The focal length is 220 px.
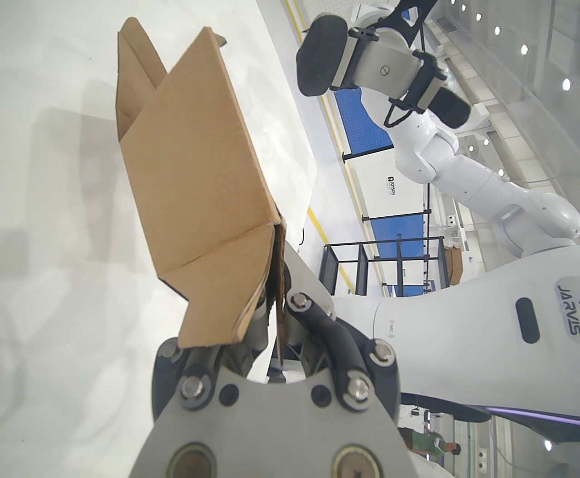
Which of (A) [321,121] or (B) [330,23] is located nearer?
(B) [330,23]

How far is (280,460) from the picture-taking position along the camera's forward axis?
45 mm

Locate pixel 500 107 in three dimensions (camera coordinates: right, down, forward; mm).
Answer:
(4402, -2685, 3861)

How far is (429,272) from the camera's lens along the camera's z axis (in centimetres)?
350.1

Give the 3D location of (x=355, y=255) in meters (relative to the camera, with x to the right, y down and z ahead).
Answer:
(1.045, 0.171, 2.912)

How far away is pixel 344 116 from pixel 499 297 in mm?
3129

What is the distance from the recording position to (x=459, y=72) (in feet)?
14.13

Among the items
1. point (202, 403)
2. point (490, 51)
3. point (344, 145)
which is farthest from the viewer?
point (490, 51)

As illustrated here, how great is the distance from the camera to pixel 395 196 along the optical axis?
340.8 centimetres

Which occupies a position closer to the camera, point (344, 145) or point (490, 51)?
point (344, 145)

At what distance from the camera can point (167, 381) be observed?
6.4 cm

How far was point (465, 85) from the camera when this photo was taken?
14.035 ft

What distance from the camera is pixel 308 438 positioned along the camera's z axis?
4.8 centimetres

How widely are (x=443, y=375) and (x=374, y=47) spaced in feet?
1.66

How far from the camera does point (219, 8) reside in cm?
33.3

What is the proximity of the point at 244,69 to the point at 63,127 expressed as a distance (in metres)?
0.34

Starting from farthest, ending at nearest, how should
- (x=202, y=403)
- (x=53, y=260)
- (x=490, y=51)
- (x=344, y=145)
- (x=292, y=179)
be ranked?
1. (x=490, y=51)
2. (x=344, y=145)
3. (x=292, y=179)
4. (x=53, y=260)
5. (x=202, y=403)

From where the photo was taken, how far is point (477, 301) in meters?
0.37

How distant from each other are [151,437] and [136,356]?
20.0 cm

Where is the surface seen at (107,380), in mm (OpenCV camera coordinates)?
(-149, 121, 180)

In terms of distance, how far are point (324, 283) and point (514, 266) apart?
6.014 ft

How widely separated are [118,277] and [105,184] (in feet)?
0.28

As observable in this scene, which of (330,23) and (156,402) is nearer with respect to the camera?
(156,402)
